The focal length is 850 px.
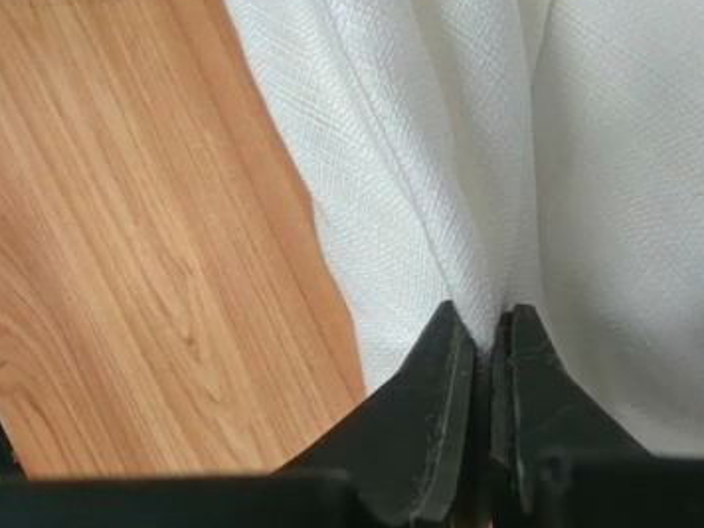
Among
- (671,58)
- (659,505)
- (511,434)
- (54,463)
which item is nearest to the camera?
(659,505)

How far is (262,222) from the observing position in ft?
0.64

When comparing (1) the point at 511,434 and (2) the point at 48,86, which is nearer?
(1) the point at 511,434

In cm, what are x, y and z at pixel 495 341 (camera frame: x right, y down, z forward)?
(2.1, 1.1, 11.9)

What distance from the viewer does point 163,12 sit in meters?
0.20

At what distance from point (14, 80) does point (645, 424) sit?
0.17 metres

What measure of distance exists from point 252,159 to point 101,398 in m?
0.08

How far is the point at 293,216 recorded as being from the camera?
0.627 feet

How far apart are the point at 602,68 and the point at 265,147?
0.08 metres

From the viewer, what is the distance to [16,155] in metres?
0.23

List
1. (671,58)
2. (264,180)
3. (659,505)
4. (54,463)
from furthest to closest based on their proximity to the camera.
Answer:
1. (54,463)
2. (264,180)
3. (671,58)
4. (659,505)

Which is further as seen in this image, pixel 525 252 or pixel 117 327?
pixel 117 327

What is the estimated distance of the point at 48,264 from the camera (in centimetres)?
23.6

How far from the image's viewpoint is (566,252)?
0.15 metres

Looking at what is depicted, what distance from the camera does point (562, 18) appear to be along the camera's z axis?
145 mm

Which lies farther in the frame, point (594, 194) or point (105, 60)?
point (105, 60)

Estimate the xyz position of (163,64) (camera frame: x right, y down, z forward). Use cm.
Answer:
(-4.2, -4.6, 20.1)

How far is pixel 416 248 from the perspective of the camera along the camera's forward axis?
15.6 cm

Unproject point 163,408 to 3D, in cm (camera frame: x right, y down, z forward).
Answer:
(-4.6, 3.6, 22.6)

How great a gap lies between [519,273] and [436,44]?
0.134 feet

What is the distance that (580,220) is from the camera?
5.95 inches

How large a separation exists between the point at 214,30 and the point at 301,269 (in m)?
0.06
